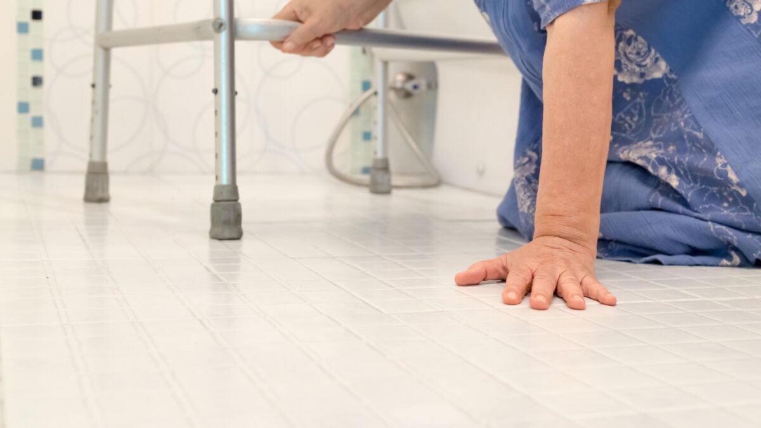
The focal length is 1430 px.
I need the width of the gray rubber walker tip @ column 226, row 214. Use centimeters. 3
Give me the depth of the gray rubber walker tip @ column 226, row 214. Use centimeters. 154
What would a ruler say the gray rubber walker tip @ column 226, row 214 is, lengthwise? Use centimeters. 6
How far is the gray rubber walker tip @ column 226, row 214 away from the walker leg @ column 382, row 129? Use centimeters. 64
